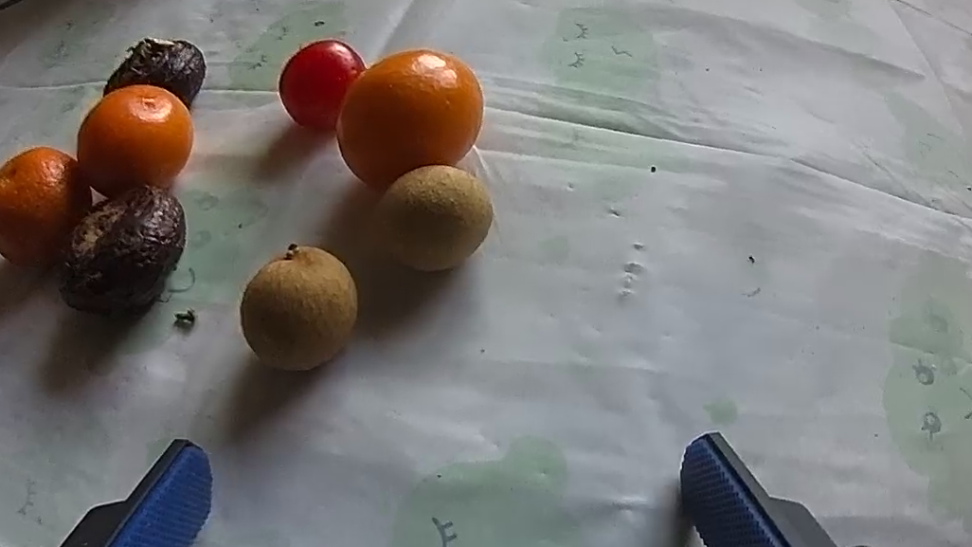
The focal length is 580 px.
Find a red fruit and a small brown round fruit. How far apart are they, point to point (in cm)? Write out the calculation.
Red fruit: pixel (320, 71), depth ≈ 17.1 cm
Small brown round fruit: pixel (299, 298), depth ≈ 12.0 cm
Difference in the image plane ≈ 6.9 cm
Depth difference = 17.1 - 12.0 = 5.1 cm
Distance = sqrt(difference in the image plane^2 + depth difference^2) = sqrt(6.9^2 + 5.1^2) = 8.6 cm
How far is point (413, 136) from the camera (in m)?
0.14
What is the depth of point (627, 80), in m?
0.19
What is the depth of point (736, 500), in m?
0.09
